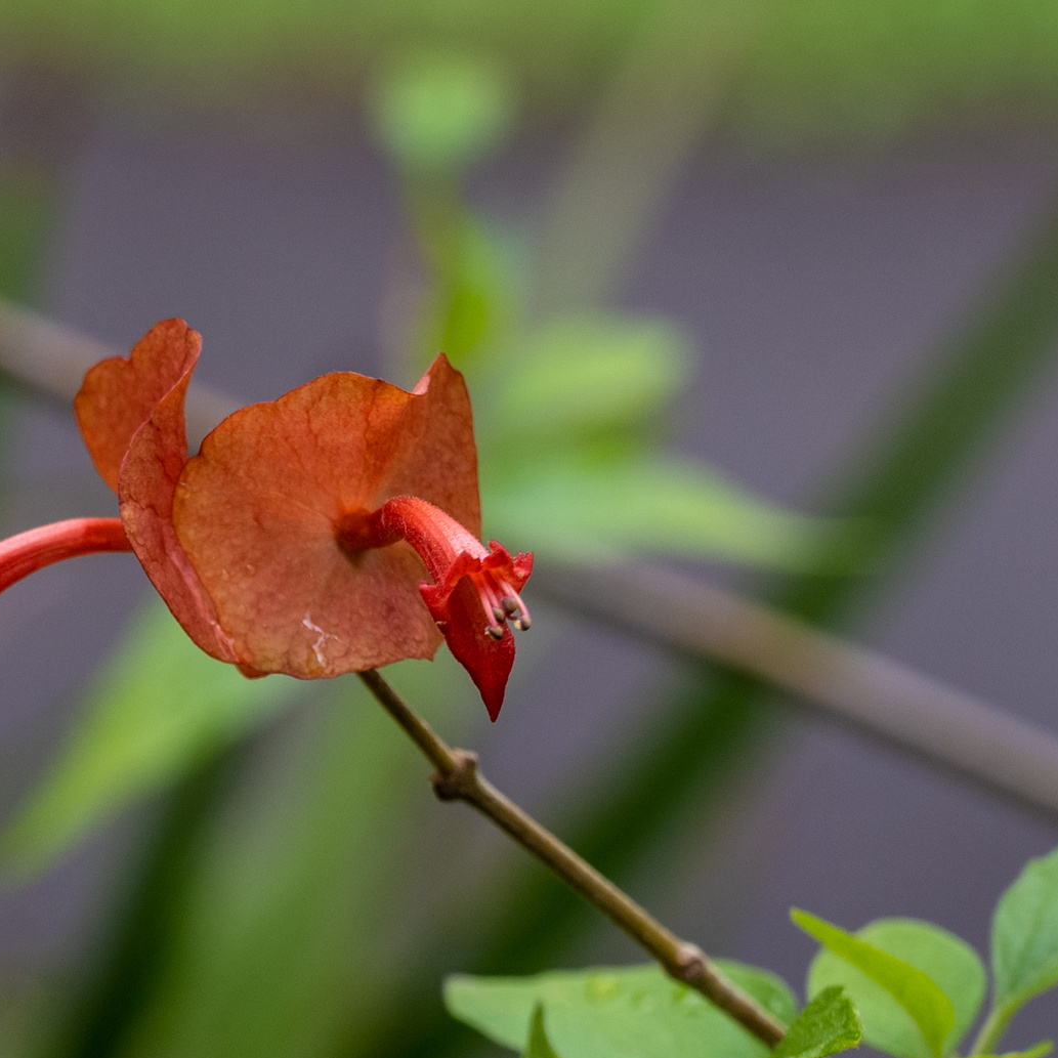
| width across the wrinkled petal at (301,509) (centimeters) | 2.5 |
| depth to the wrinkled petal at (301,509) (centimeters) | 18.4 |
